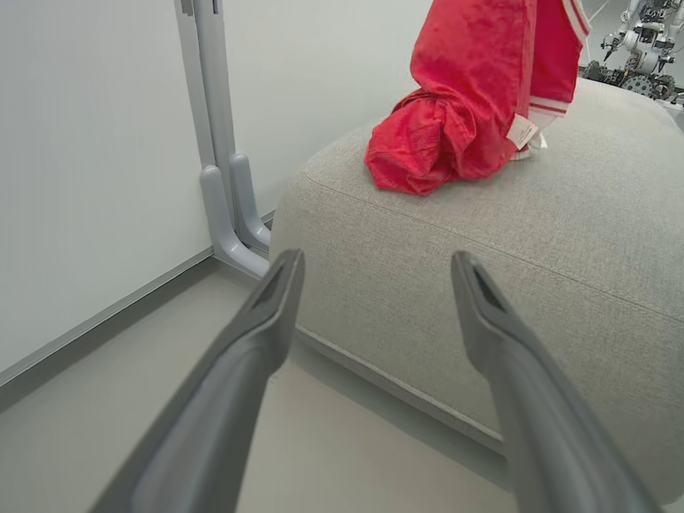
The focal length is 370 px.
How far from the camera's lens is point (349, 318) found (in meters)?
0.46

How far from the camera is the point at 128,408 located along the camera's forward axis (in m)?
0.55

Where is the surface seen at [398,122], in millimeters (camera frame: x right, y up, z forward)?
(60, 140, 374)

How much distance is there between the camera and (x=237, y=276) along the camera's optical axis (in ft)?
2.54

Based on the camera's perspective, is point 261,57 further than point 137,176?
Yes

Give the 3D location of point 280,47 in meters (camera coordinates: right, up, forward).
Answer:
(-0.115, 0.394, 0.683)

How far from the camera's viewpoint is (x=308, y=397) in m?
0.58

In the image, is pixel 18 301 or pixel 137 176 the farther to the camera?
pixel 137 176

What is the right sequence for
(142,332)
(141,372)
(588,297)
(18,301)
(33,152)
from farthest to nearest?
(142,332), (141,372), (18,301), (33,152), (588,297)

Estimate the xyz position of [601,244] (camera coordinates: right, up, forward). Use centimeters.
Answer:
(25.1, 1.2, 33.6)

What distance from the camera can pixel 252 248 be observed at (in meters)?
0.79

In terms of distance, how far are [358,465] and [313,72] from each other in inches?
29.29

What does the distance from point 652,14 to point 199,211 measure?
392.3cm

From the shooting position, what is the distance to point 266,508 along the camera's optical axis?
18.05 inches

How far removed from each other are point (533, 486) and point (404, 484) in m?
0.51

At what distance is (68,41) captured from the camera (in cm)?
41.6

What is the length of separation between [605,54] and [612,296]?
3.85 metres

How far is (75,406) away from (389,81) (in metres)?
1.05

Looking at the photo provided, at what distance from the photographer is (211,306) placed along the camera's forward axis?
710 millimetres

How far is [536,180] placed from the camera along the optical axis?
406 mm

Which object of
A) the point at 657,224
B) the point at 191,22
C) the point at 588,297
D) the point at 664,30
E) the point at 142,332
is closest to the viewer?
the point at 588,297

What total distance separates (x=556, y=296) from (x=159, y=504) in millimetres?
356

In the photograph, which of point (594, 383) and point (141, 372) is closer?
point (594, 383)
